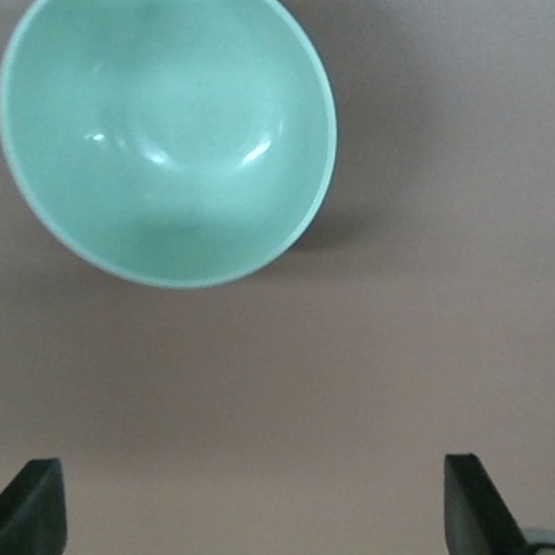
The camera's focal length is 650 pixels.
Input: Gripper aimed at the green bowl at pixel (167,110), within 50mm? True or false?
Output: False.
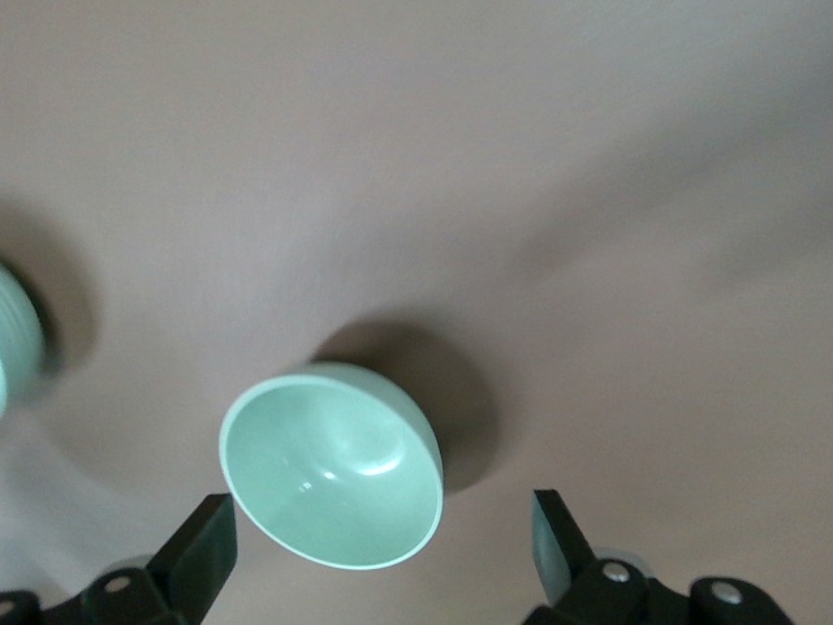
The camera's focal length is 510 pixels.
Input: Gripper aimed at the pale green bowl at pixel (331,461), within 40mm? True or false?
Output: False.
